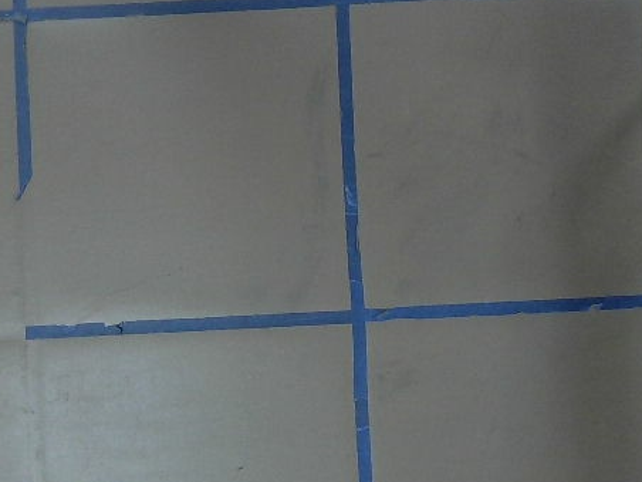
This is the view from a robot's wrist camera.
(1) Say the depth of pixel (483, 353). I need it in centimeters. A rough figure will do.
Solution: 49
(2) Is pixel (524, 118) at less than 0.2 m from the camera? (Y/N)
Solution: N
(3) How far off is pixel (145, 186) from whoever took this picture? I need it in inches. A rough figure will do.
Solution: 20
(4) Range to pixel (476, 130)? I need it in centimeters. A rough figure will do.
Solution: 50
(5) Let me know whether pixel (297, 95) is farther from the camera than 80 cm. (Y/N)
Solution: N
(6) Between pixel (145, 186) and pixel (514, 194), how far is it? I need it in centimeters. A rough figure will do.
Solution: 28
